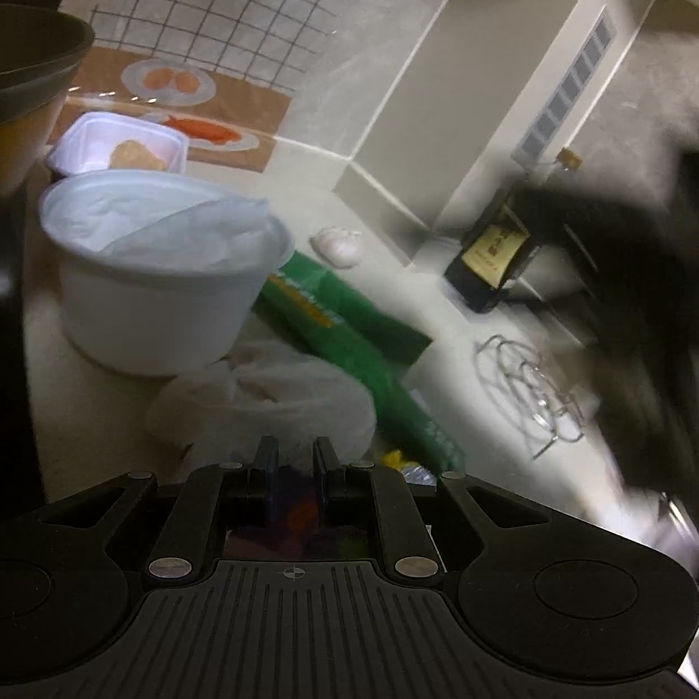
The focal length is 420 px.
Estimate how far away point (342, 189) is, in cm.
61.6
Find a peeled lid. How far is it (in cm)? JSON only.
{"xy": [203, 233], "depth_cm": 22.4}
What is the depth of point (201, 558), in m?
0.062
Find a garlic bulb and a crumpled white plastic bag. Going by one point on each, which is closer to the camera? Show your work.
Garlic bulb: at (339, 245), depth ≈ 43.1 cm
Crumpled white plastic bag: at (269, 404), depth ≈ 18.6 cm
Depths: 18.6 < 43.1
Closer: crumpled white plastic bag
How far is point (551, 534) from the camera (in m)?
0.062
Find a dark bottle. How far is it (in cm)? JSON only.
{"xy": [495, 256], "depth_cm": 51.6}
